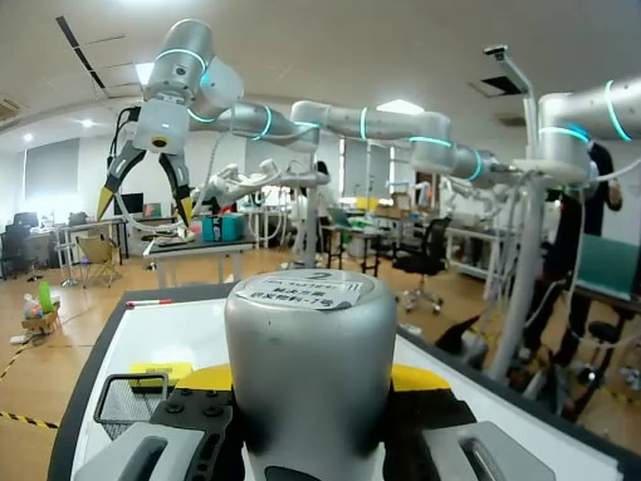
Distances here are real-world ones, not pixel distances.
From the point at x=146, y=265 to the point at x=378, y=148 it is 4.84 meters.
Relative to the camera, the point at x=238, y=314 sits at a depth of 0.07 meters.
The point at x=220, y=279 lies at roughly 2.63 meters from the camera.
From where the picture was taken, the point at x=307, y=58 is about 2.53 meters away.
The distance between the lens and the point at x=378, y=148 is 5.11 meters.
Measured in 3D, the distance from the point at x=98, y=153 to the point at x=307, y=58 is 4.16 meters.
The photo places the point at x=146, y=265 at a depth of 3.68 meters.
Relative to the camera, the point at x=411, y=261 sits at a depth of 2.41 meters.
